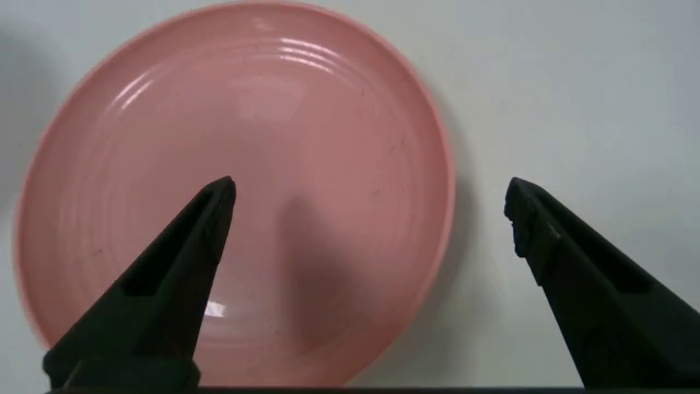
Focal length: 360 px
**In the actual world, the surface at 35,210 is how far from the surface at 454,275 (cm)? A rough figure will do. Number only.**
17

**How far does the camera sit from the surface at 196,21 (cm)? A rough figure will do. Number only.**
17

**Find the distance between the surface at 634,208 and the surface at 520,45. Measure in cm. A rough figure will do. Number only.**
9

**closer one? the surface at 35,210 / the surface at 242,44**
surface at 35,210

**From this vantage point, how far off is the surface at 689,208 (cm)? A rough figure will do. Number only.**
14

